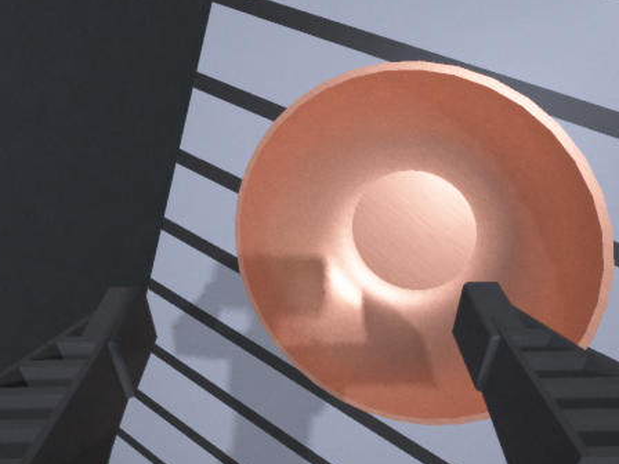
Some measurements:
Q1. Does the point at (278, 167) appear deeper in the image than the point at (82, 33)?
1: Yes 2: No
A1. 2

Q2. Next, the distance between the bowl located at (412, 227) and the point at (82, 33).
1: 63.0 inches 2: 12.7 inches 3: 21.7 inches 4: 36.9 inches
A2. 3

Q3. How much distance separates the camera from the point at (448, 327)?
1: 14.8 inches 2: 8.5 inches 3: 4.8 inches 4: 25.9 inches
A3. 2

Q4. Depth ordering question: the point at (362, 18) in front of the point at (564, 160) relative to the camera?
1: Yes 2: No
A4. 2

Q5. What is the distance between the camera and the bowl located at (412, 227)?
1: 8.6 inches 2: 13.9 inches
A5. 1

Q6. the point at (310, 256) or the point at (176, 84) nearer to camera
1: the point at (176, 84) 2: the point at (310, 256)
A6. 2

